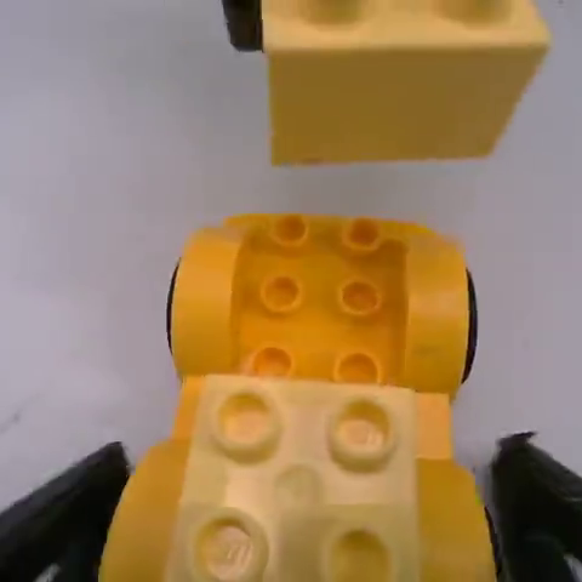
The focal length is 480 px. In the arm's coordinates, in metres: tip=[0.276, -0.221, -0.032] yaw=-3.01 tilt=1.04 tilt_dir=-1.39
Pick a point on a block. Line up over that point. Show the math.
Block: at (377, 79)
Going straight down, the gripper lands at: (313, 467)
Offset right in the image ≈ 0.013 m
Offset up in the image ≈ 0.027 m
Image right, in the arm's axes = (cos(yaw), sin(yaw)) = (cos(-3.01), sin(-3.01)) = (-0.991, -0.131)
Image up, in the arm's axes = (-sin(yaw), cos(yaw)) = (0.131, -0.991)
Move = offset right · image right + offset up · image up = 0.013 · (-0.991, -0.131) + 0.027 · (0.131, -0.991) = (-0.009, -0.028) m
Goal = tip + move = (0.276, -0.221) + (-0.009, -0.028) = (0.267, -0.249) m
Distance to move = √((-0.009)² + (-0.028)²) = 0.029 m
Already lined up (within 0.02 m)? 0.029 ≥ 0.02, so no
